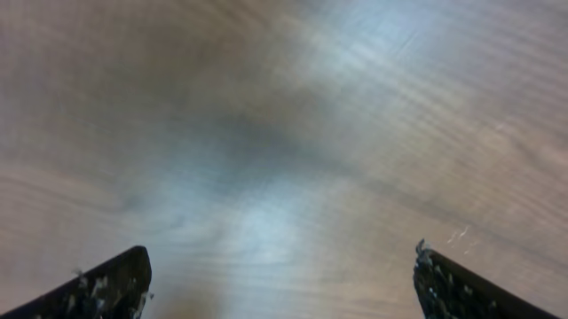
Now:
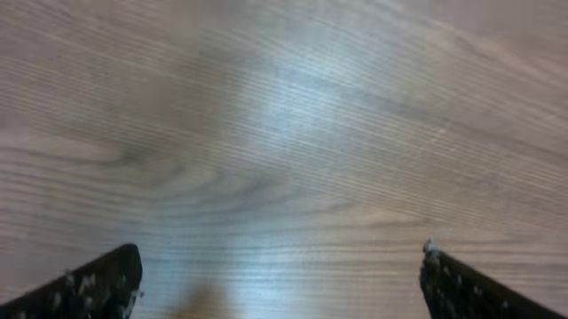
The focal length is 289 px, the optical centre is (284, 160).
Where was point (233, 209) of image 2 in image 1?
[222, 263]
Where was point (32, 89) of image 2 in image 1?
[33, 129]
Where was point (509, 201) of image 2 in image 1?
hidden
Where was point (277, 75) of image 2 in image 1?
[289, 154]
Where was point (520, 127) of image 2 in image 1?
[550, 244]
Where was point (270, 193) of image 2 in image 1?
[260, 257]
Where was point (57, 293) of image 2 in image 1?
on the gripper
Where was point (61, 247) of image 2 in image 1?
[60, 264]
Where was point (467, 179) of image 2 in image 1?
hidden
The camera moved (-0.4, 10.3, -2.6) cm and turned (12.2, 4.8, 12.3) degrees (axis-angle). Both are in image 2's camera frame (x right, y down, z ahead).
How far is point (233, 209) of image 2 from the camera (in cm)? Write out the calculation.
In image 1: (222, 263)
Lens distortion: small
With the camera's turn undone = (222, 263) rotated by (-12.2, -4.8, -12.3) degrees = (222, 358)
Shift in y = 358 - 209 = 149 px
Pixels from centre = 358 - 160 = 198 px
Depth = (focal length * move down - pixels from centre * move ahead) / shift = (289 * 10.3 - 198 * (-2.6)) / 149 = (2976.7 - (-514.8)) / 149 = 3491.5 / 149 = 23.4 cm
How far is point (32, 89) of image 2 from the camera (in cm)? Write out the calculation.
In image 1: (33, 129)
Lens distortion: small
With the camera's turn undone = (33, 129) rotated by (-12.2, -4.8, -12.3) degrees = (-13, 253)
Shift in y = 253 - 89 = 164 px
Pixels from centre = 253 - 160 = 93 px
Depth = (focal length * move down - pixels from centre * move ahead) / shift = (289 * 10.3 - 93 * (-2.6)) / 164 = (2976.7 - (-241.8)) / 164 = 3218.5 / 164 = 19.6 cm
